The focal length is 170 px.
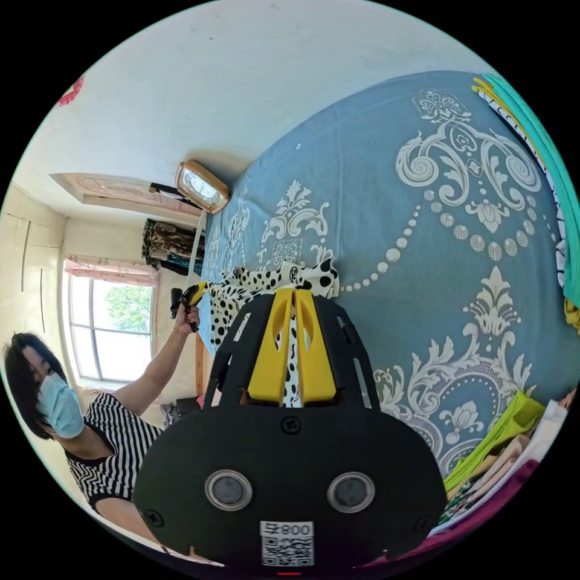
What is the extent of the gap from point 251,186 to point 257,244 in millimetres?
317

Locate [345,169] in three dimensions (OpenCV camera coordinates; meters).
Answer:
(0.111, -0.250, 0.271)

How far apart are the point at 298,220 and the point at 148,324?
12.731 ft

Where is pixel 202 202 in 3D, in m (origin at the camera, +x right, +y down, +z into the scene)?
(-0.621, -0.667, 1.011)

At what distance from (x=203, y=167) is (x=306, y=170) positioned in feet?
2.46

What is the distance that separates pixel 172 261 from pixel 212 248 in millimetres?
1840

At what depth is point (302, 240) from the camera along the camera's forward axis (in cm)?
35.8

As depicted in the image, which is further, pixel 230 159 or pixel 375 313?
pixel 230 159

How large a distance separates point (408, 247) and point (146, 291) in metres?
3.80

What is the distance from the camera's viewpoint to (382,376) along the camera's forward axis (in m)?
0.20

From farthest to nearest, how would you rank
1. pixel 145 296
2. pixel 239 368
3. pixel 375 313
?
pixel 145 296
pixel 375 313
pixel 239 368

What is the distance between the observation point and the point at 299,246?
363mm

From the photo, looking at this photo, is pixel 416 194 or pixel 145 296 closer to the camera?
pixel 416 194

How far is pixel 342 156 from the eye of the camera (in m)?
0.28

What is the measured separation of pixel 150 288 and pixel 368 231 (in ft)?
12.06

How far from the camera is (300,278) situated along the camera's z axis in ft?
1.06

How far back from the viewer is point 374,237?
227mm

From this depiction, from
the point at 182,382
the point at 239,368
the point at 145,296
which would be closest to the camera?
the point at 239,368

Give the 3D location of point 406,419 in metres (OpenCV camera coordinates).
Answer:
(0.153, 0.161, 0.153)

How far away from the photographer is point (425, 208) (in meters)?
0.17

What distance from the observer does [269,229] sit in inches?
18.33

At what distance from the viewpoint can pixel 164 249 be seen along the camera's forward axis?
1919 mm

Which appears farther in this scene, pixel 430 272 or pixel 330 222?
pixel 330 222
